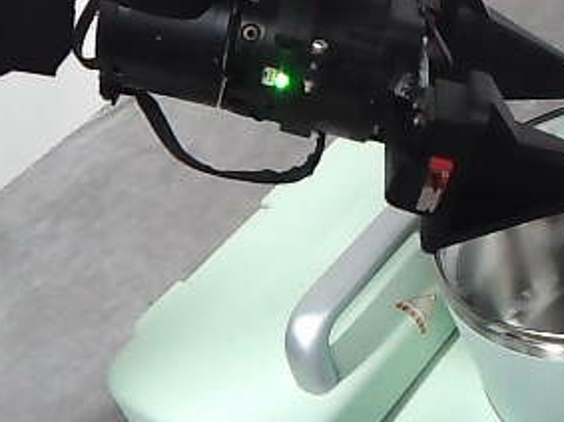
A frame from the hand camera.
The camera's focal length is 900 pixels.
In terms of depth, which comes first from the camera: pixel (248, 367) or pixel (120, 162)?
Pixel (248, 367).

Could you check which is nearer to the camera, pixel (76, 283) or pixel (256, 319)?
Pixel (256, 319).

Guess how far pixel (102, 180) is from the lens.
90.2 centimeters.

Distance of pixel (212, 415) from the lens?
46.4 centimeters.

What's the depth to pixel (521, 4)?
83.8 centimeters.

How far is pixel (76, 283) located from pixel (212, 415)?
34.4 centimeters.

